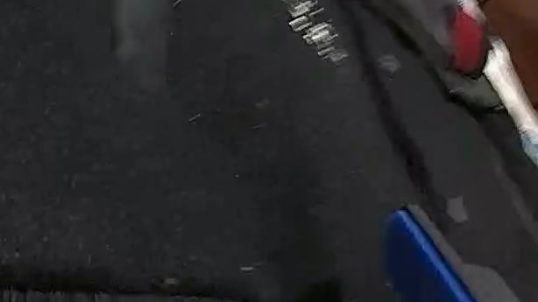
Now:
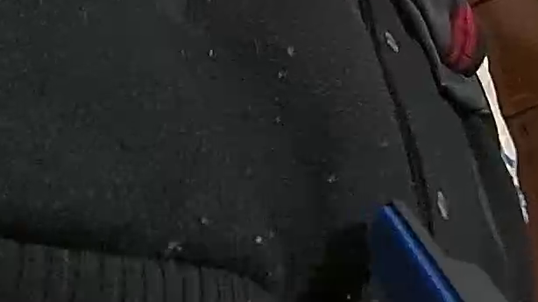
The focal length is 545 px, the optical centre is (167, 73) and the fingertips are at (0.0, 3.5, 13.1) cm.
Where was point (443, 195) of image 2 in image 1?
[461, 200]
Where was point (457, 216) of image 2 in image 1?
[477, 219]
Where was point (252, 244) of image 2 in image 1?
[245, 272]
